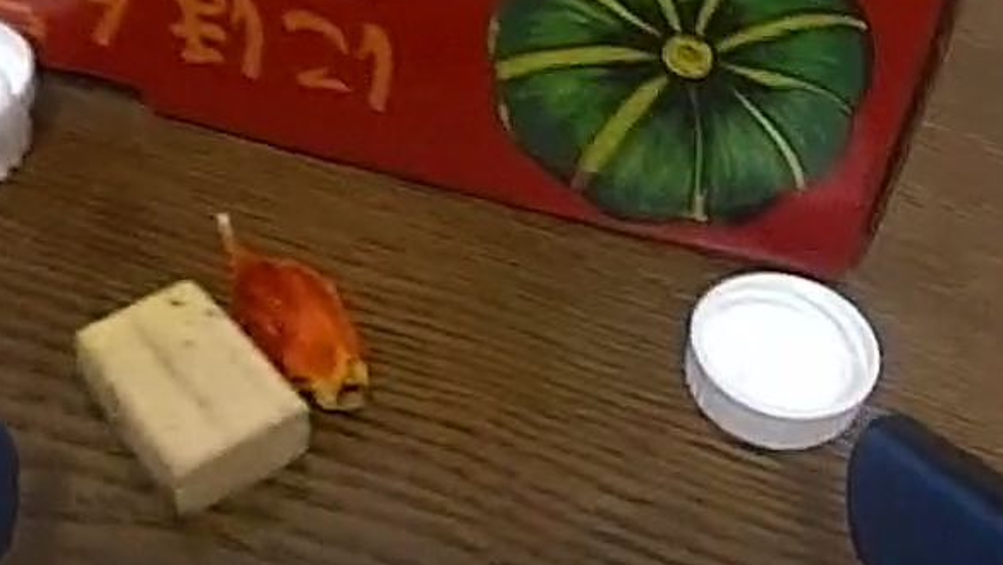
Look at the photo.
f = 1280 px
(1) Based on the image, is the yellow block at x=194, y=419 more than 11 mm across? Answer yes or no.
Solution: Yes.
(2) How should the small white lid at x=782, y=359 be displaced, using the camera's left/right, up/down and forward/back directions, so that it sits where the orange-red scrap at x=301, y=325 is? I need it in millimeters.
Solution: Left by 72 mm; up by 6 mm; back by 2 mm.
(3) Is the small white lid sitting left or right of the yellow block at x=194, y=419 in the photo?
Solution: Right.
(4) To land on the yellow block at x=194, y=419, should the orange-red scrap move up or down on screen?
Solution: Down.
